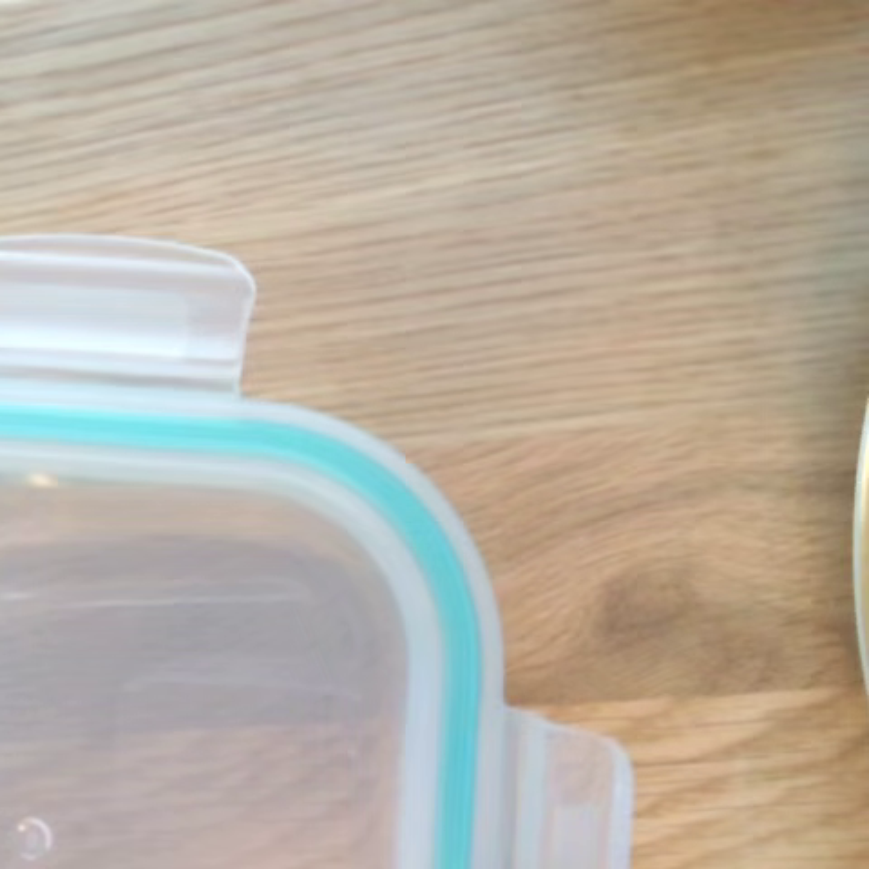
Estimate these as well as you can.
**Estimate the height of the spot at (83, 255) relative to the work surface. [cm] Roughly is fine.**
The spot at (83, 255) is 0 centimeters above the work surface.

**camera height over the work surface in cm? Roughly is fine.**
The camera is 21 centimeters above the work surface.

